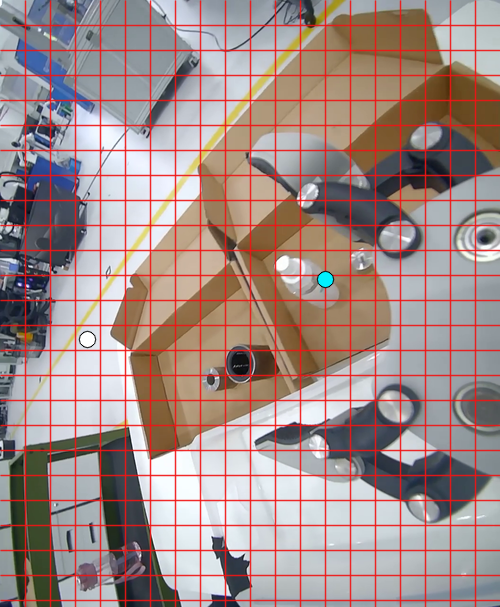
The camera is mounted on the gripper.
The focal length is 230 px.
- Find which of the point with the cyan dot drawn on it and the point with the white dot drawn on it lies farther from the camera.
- The point with the white dot drawn on it is deeper.
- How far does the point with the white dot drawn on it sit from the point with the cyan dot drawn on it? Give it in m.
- About 2.706 metres.
